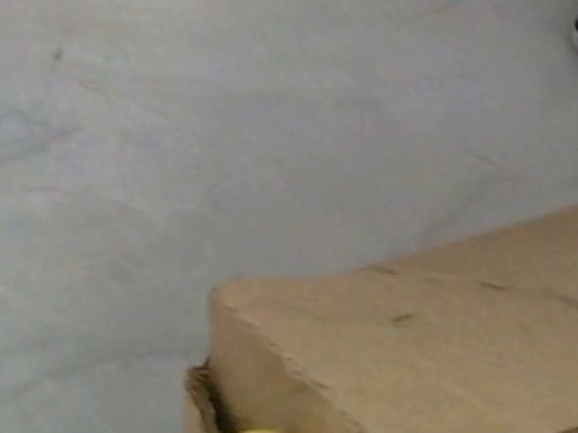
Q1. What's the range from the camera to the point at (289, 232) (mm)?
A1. 338mm

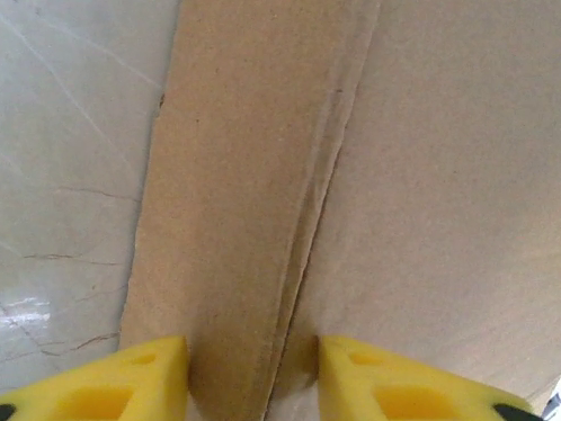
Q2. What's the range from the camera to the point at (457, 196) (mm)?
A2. 121mm

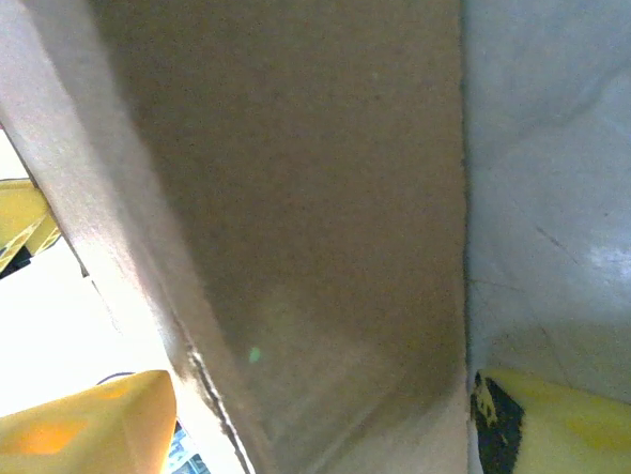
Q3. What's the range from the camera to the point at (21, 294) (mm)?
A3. 655mm

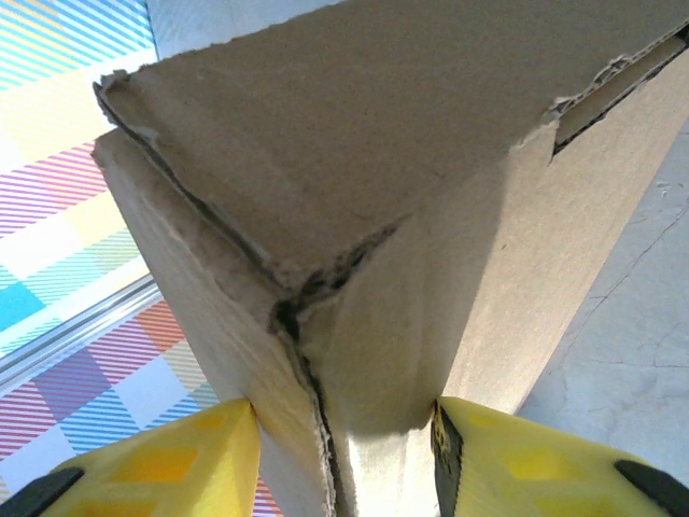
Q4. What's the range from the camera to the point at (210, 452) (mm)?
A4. 67mm

